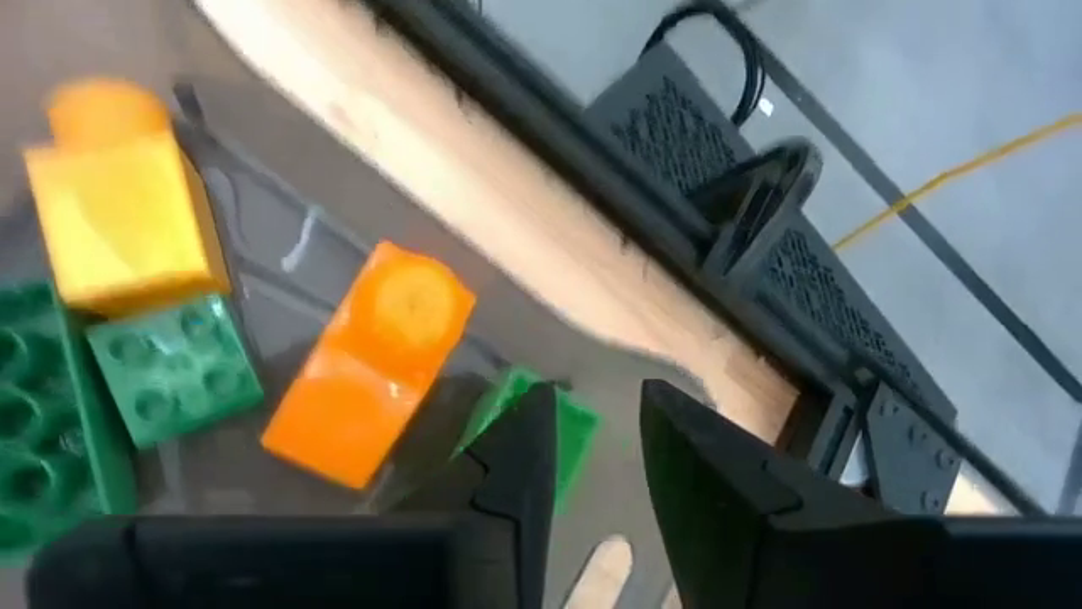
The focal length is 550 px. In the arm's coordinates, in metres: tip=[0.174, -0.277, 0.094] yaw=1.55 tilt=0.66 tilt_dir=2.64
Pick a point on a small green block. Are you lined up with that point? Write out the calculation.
Small green block: at (577, 420)
Going straight down, the gripper lands at: (484, 411)
Gap right in the picture ≈ 0.018 m
Gap up in the picture ≈ -0.004 m
Picture right, in the arm's axes = (cos(yaw), sin(yaw)) = (cos(1.55), sin(1.55)) = (0.021, 1.000)
Picture up, in the arm's axes = (-sin(yaw), cos(yaw)) = (-1.000, 0.021)
Move = gap right × picture right + gap up × picture up = 0.018 × (0.021, 1.000) + (-0.004) × (-1.000, 0.021) = (0.004, 0.018) m
Target = tip + move = (0.174, -0.277) + (0.004, 0.018) = (0.178, -0.259) m
Length of the move = √(0.004² + 0.018²) = 0.018 m
Lined up (within 0.02 m)? 0.018 < 0.02, so yes
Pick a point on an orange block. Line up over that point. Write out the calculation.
Orange block: at (396, 329)
Going straight down, the gripper lands at: (484, 411)
Gap right in the picture ≈ -0.036 m
Gap up in the picture ≈ 0.018 m
Picture right, in the arm's axes = (cos(yaw), sin(yaw)) = (cos(1.55), sin(1.55)) = (0.021, 1.000)
Picture up, in the arm's axes = (-sin(yaw), cos(yaw)) = (-1.000, 0.021)
Move = gap right × picture right + gap up × picture up = -0.036 × (0.021, 1.000) + 0.018 × (-1.000, 0.021) = (-0.019, -0.036) m
Target = tip + move = (0.174, -0.277) + (-0.019, -0.036) = (0.155, -0.313) m
Length of the move = √((-0.019)² + (-0.036)²) = 0.041 m
Lined up before moving (within 0.02 m)? 0.041 ≥ 0.02, so no
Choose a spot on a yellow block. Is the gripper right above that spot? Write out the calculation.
Yellow block: at (125, 217)
Going straight down, the gripper lands at: (484, 411)
Gap right in the picture ≈ -0.101 m
Gap up in the picture ≈ 0.045 m
Picture right, in the arm's axes = (cos(yaw), sin(yaw)) = (cos(1.55), sin(1.55)) = (0.021, 1.000)
Picture up, in the arm's axes = (-sin(yaw), cos(yaw)) = (-1.000, 0.021)
Move = gap right × picture right + gap up × picture up = -0.101 × (0.021, 1.000) + 0.045 × (-1.000, 0.021) = (-0.047, -0.100) m
Target = tip + move = (0.174, -0.277) + (-0.047, -0.100) = (0.127, -0.377) m
Length of the move = √((-0.047)² + (-0.100)²) = 0.110 m
Lined up (within 0.02 m)? 0.110 ≥ 0.02, so no
